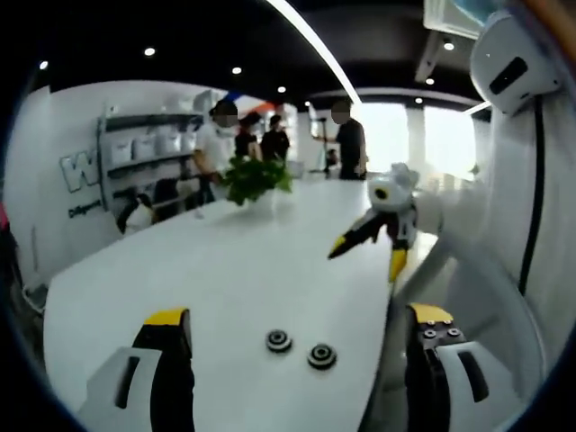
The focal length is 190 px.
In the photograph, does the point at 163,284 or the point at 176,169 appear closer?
the point at 163,284

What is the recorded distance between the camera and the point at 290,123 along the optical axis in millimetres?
4557

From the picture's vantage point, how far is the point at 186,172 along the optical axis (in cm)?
252.5

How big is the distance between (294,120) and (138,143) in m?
4.188

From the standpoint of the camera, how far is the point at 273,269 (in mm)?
493

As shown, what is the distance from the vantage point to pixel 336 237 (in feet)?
2.153

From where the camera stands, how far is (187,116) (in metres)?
1.946

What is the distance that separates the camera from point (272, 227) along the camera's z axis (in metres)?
0.783

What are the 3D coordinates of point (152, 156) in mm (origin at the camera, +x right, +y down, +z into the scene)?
(-1552, -707, 1590)

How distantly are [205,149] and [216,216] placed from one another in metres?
0.800

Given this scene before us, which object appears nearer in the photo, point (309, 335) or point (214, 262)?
point (309, 335)

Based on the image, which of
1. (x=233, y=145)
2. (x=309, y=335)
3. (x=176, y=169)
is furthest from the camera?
(x=176, y=169)

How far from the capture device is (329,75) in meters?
3.485

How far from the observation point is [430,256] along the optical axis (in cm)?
27.2

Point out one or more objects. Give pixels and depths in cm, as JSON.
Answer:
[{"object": "green plant", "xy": [255, 177], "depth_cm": 82.1}]

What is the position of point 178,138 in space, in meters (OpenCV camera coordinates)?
(-1.374, -0.981, 1.825)

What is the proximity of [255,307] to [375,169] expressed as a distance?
517.7 centimetres

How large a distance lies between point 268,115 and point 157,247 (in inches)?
146.98
